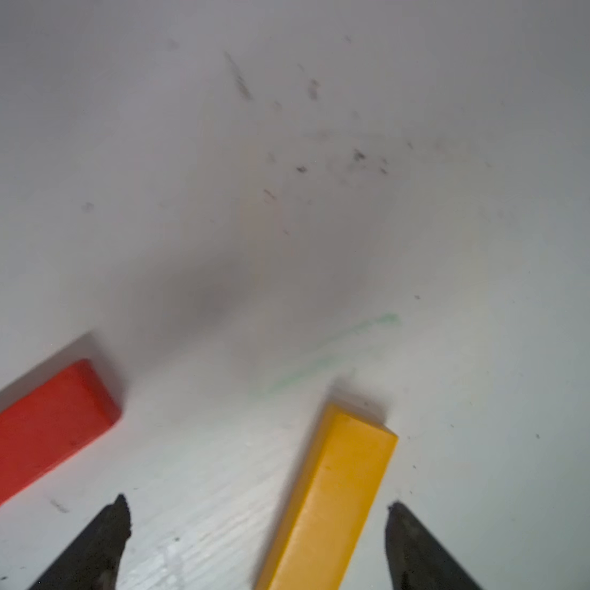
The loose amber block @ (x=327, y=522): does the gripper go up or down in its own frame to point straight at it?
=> down
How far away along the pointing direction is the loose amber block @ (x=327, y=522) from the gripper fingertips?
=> 3.7 cm
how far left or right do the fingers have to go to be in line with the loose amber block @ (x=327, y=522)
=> right 3.3 cm
